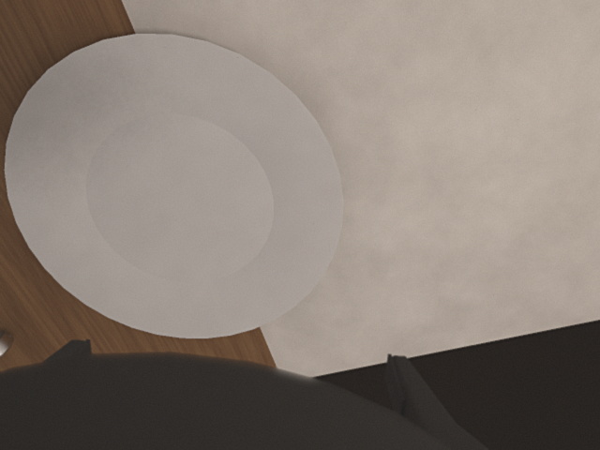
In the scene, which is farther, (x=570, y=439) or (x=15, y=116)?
(x=570, y=439)

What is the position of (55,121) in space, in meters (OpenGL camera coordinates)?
(-0.175, 0.074, -0.321)

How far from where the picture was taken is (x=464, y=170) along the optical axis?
1.157 ft

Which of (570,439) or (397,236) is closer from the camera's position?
(397,236)

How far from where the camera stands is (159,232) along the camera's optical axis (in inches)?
14.70

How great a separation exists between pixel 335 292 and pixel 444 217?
0.382 ft

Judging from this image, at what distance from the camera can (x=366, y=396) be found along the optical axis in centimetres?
77.8

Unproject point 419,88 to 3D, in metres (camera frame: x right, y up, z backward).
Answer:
(0.086, 0.098, -0.323)

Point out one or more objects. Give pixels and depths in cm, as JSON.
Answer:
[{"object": "plate", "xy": [173, 186], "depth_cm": 35.4}]

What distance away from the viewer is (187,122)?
32.9 cm

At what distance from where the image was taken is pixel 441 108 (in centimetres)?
33.0

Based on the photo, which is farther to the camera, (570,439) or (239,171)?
(570,439)

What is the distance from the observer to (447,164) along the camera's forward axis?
13.80 inches

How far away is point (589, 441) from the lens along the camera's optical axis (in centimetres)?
61.3

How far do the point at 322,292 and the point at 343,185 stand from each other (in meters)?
0.107

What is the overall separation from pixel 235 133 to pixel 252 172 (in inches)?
1.28

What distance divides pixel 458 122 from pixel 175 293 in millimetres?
275

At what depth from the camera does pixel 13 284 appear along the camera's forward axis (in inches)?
15.92
